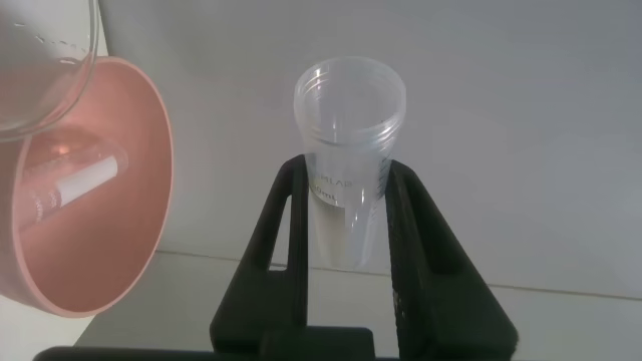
point (20, 148) distance from viewpoint: 12.1 centimetres
which farther point (430, 98) vs point (19, 205): Point (430, 98)
Euclidean point (202, 123)–point (120, 113): 8.9 centimetres
